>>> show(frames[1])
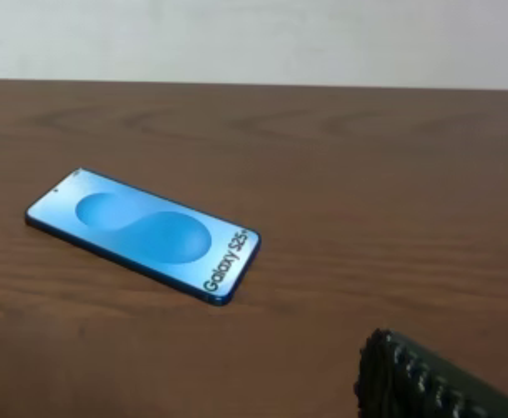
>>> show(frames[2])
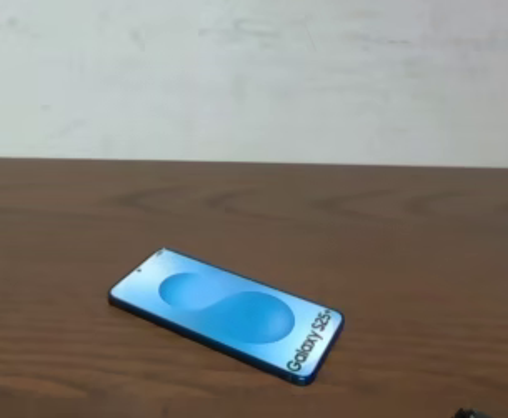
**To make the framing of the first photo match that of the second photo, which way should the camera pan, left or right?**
Left

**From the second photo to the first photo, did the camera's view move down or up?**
Down

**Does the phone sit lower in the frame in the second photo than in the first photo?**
Yes

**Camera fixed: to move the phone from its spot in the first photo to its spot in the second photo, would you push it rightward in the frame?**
Yes

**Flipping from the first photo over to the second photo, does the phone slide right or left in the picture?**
Right

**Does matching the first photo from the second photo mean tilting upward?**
No

